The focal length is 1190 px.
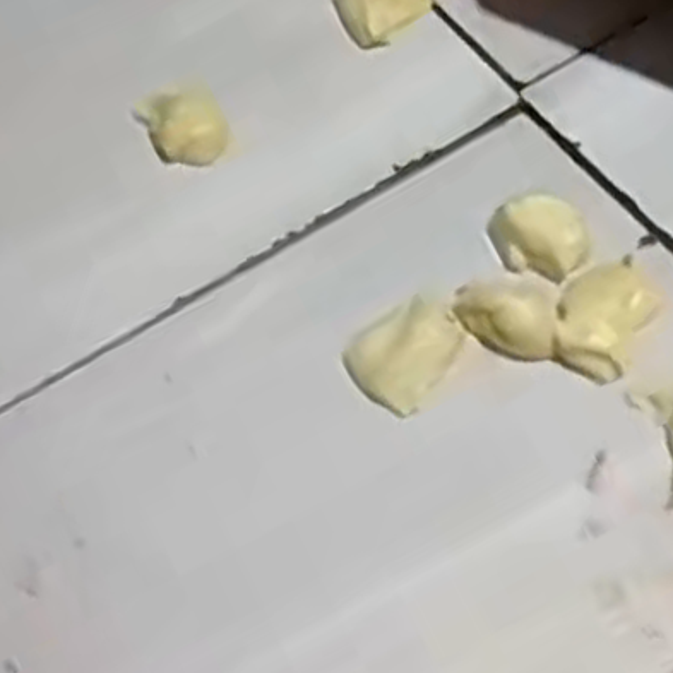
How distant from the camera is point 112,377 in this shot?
1.982ft

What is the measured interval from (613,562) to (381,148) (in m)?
0.264

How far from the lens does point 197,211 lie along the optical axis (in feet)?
2.157

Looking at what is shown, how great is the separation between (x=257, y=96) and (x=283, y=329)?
16.9 cm

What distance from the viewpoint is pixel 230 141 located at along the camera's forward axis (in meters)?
0.678

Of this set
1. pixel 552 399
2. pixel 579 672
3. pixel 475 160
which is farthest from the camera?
pixel 475 160

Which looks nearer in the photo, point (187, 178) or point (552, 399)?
point (552, 399)

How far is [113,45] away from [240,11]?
0.080 meters

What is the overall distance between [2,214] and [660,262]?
35.9cm

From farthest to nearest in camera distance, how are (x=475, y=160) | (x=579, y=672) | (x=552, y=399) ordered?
(x=475, y=160)
(x=552, y=399)
(x=579, y=672)

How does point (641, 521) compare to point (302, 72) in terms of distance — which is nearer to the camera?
point (641, 521)

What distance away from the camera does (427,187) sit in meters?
0.646

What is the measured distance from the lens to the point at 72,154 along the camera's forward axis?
684mm

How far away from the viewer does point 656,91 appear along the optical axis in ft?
2.168

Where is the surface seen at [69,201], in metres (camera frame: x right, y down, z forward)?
(-0.150, -0.076, 0.669)

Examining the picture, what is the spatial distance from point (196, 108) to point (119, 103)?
5.6 centimetres

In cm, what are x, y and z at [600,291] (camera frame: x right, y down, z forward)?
(13.0, -2.2, 58.1)

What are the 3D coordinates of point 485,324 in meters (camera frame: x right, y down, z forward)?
(0.073, -0.006, 0.584)

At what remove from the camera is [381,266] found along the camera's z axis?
0.616m

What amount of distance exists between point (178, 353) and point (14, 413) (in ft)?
0.285

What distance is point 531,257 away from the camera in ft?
1.969

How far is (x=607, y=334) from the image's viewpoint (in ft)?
1.878

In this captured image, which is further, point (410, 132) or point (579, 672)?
point (410, 132)
